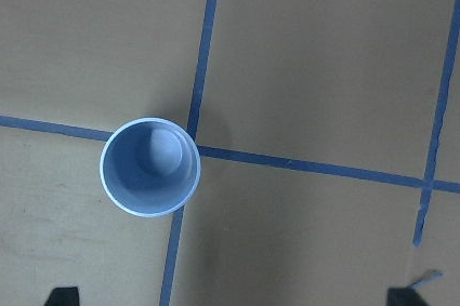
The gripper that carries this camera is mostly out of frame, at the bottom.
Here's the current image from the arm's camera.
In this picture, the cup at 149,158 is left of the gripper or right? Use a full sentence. Relative to the gripper, the cup at 149,158 is on the left.
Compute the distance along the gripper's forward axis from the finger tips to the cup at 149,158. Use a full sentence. The forward distance from the fingertips along the tool axis to the cup at 149,158 is 13.2 inches.
